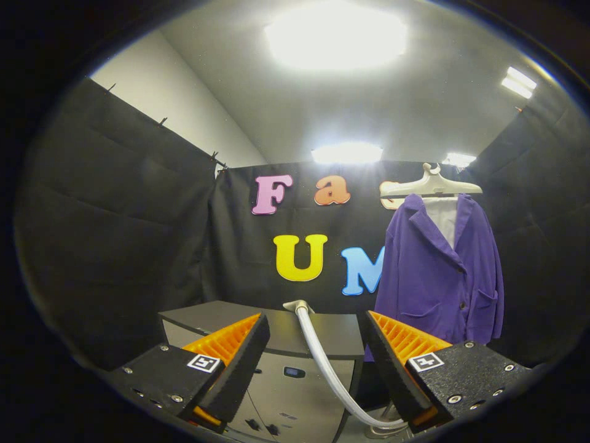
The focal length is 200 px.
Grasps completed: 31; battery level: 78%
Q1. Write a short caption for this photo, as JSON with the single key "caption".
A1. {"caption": "A gripper faces a curtained area with colorful letters and a hanging garment"}

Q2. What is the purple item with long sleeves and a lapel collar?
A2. It is a jacket on a hanger.

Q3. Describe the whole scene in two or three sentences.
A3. A wide-angle view shows a space enclosed by black curtains under bright ceiling lights, with colorful letters fixed to the back curtain. A garment hangs on the right, and a low cabinet stands in the middle with a pale, curved tube in front of it. Two gripper fingers with orange ribbed inserts reach in from the bottom of the view.

Q4. Which object has the greater depth, the spot at pixel [409, 284] or the spot at pixel [216, 254]?
A4. spot at pixel [216, 254]

Q5. Where along the depth axis is the spot at pixel [479, 175], counting from the camera, in inches? Digits only.
A5. 34.3

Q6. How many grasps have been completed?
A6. 31 grasps have been completed.

Q7. With the purple jacket at [439, 277] as zero, what's the depth of the spot at pixel [349, 266], in inches? Digits only.
A7. 25.4

Q8. Range to the spot at pixel [291, 351], in inches? Digits only.
A8. 13.3

